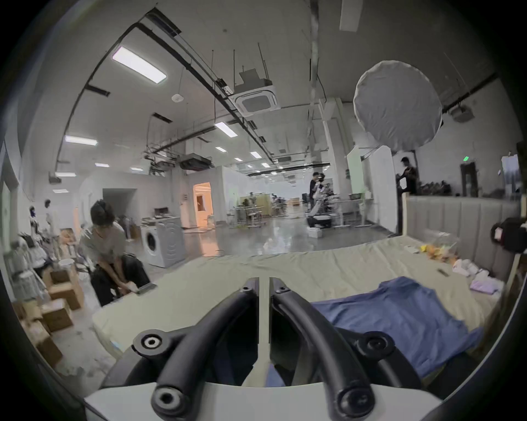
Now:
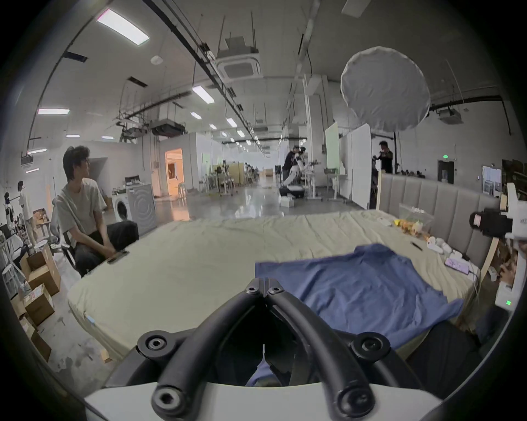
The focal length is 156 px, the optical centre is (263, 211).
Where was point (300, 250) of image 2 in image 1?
[324, 290]
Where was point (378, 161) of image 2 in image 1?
[402, 180]
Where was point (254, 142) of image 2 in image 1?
[279, 172]
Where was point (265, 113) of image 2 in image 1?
[286, 143]
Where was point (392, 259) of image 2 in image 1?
[416, 292]
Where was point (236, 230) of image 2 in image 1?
[263, 269]
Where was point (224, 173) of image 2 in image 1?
[252, 206]
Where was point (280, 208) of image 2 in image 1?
[308, 239]
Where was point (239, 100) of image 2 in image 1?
[261, 132]
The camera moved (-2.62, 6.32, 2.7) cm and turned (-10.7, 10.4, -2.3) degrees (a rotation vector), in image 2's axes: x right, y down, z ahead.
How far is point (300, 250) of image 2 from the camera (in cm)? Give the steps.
Match in image 1: (324, 290)
Lens distortion: too large to triangulate
Estimated depth ≈ 70.6 cm
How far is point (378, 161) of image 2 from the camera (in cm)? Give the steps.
Match in image 1: (402, 180)
Lens distortion: too large to triangulate
Estimated depth ≈ 353.0 cm
